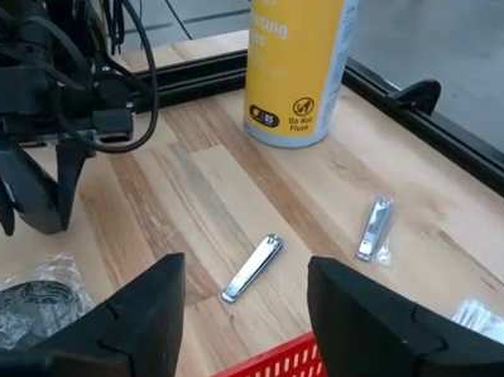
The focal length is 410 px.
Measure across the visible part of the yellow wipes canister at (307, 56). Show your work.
True span ≈ 10.2 cm
Edges: (247, 52), (346, 60)
Span in the image = √((346 − 247)² + (60 − 52)²) = 99 px
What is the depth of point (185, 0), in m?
3.168
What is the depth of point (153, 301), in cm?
7.6
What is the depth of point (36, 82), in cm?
28.6
